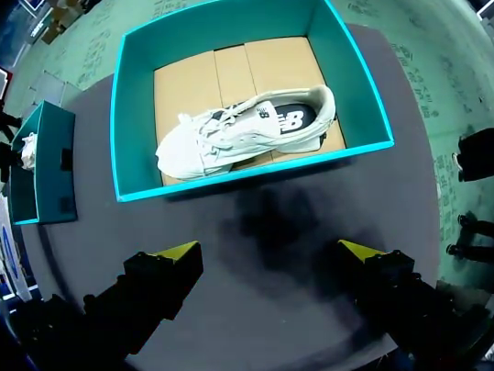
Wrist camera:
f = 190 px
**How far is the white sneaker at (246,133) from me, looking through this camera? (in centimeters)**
Around 23.0 centimeters.

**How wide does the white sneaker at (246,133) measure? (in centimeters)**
Around 7.5 centimeters.

